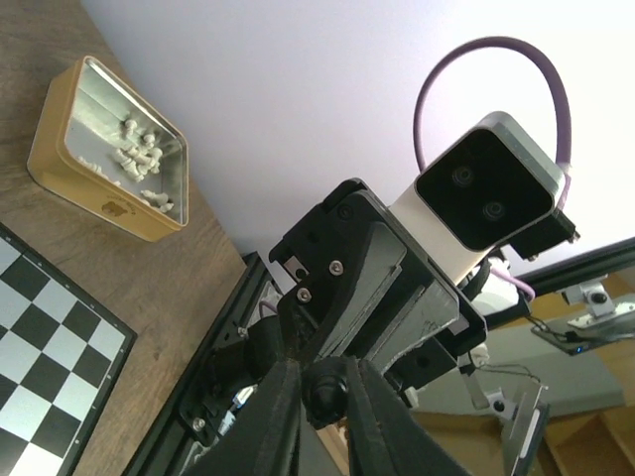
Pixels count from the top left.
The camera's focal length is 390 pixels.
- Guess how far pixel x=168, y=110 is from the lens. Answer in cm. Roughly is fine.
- 71 centimetres.
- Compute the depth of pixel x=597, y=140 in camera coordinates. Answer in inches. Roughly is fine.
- 25 inches.
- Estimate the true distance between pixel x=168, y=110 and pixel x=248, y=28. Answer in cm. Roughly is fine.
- 21 centimetres.
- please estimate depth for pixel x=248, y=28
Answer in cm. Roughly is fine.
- 65 centimetres.
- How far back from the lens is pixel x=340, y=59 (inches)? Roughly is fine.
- 26 inches.
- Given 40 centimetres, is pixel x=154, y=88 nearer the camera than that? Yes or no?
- No.
